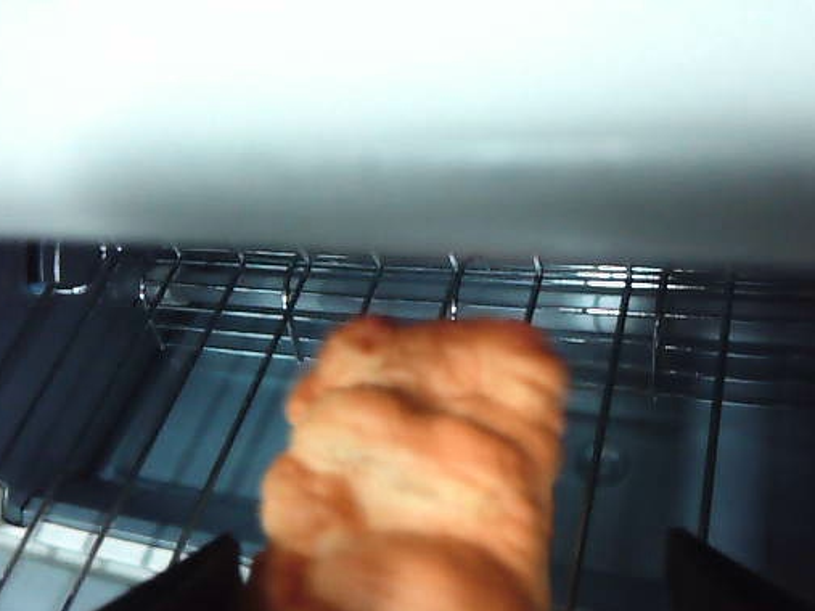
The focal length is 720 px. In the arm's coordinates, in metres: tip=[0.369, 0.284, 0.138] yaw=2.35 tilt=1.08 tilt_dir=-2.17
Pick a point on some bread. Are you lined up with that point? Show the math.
Bread: pixel (415, 544)
Going straight down, the gripper lands at: (457, 556)
Offset right in the picture ~ -0.003 m
Offset up in the picture ~ -0.003 m
Picture right, in the arm's axes = (cos(yaw), sin(yaw)) = (cos(2.35), sin(2.35)) = (-0.703, 0.711)
Picture up, in the arm's axes = (-sin(yaw), cos(yaw)) = (-0.711, -0.703)
Move = offset right * picture right + offset up * picture up = -0.003 * (-0.703, 0.711) + (-0.003) * (-0.711, -0.703) = (0.004, 0.000) m
New position = tip + move = (0.369, 0.284) + (0.004, 0.000) = (0.373, 0.284) m
Distance to move = sqrt(0.004**2 + 0.000**2) = 0.004 m
Lined up (within 0.02 m)? 0.004 < 0.02, so yes
